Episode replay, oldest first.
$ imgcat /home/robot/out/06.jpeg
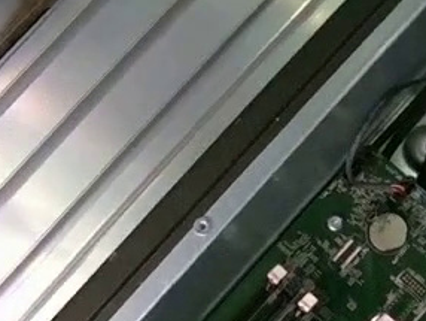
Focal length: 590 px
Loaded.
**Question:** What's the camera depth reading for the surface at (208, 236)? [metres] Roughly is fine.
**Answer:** 0.16m.

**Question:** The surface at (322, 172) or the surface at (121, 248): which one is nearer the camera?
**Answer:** The surface at (121, 248).

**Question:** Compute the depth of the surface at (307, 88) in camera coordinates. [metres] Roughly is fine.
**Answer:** 0.17m.

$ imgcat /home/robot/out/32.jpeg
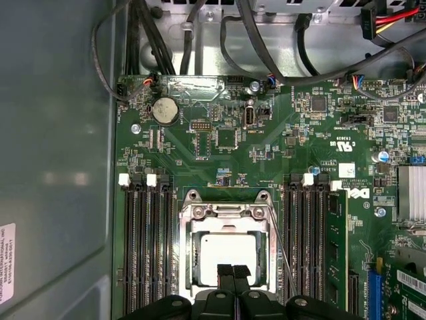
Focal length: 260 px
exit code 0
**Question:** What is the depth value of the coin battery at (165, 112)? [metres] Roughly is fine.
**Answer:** 0.20m.

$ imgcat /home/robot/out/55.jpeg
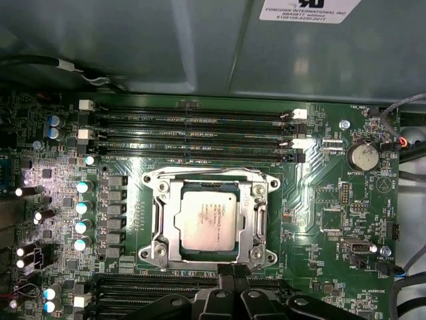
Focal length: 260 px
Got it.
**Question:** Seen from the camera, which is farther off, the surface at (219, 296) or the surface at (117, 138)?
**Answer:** The surface at (117, 138).

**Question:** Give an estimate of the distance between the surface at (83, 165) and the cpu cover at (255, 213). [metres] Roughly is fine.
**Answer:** 0.13m.

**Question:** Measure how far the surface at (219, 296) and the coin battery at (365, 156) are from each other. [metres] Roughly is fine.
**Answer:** 0.15m.

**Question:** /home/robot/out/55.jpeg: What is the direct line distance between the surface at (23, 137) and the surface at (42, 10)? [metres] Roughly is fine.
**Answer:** 0.12m.

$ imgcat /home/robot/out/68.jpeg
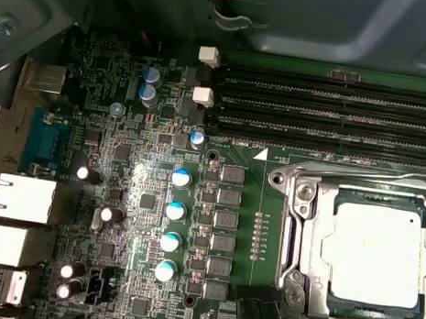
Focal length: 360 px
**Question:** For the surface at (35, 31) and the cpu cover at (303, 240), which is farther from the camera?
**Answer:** The cpu cover at (303, 240).

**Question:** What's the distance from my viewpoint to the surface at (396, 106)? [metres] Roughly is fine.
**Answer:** 0.17m.

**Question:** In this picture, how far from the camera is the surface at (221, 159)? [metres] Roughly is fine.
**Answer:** 0.17m.

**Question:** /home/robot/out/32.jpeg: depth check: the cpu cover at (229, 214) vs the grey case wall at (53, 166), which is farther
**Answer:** The cpu cover.

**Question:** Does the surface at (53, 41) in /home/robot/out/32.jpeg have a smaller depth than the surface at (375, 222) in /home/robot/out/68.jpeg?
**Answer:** Yes.

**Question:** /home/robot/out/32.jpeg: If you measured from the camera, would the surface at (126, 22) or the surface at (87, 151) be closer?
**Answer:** The surface at (87, 151).

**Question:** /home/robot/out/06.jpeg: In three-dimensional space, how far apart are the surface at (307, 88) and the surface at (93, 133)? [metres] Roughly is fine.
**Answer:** 0.23m.

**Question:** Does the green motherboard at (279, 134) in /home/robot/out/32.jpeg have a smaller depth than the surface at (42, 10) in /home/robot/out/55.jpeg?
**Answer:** No.

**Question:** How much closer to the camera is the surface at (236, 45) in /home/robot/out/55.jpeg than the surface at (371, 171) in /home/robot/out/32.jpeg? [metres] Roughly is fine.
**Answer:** 0.09m.

